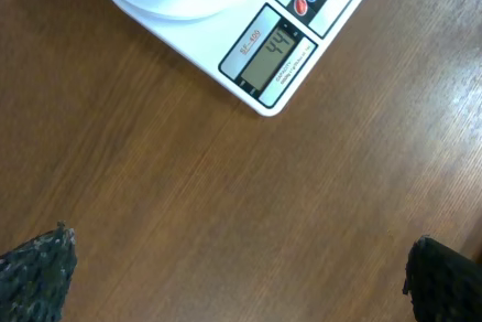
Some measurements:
offset fingertips→the scale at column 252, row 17, gripper frame, all three axes
Use centimetres. Leave out the unit. Use signs: + is right and down and forward. [+0, -3, +23]
